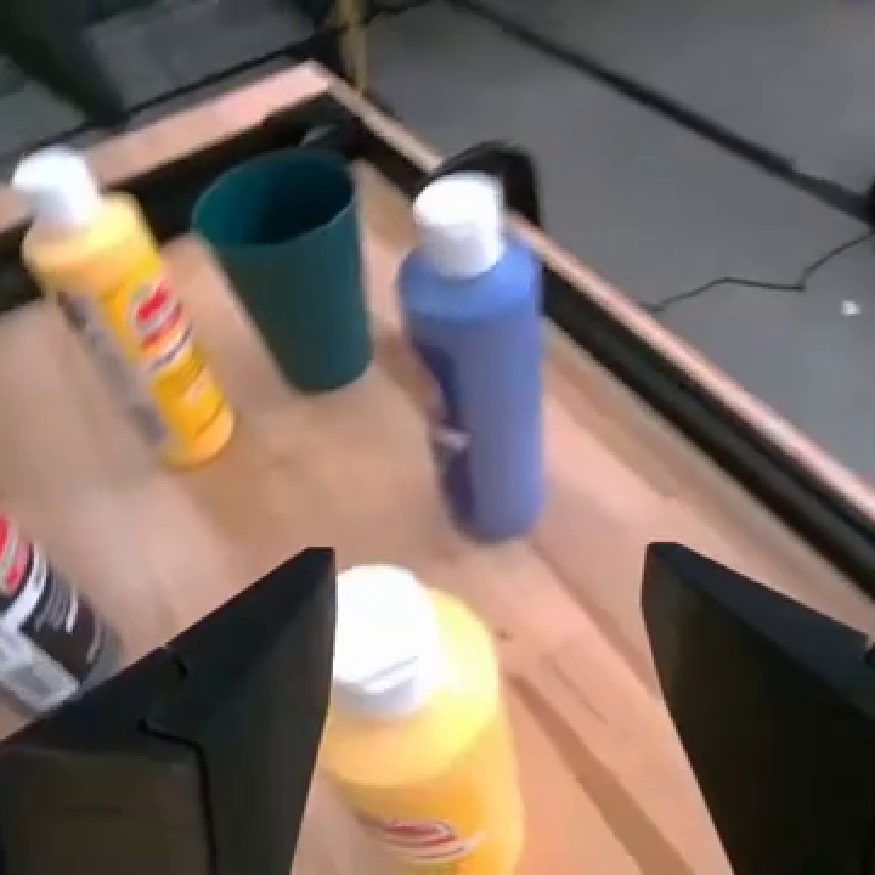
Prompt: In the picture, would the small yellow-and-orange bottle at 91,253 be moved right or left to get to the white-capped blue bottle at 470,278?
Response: Right.

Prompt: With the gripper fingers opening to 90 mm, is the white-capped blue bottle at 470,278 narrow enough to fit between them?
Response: Yes.

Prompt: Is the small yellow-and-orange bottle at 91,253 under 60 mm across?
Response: Yes.

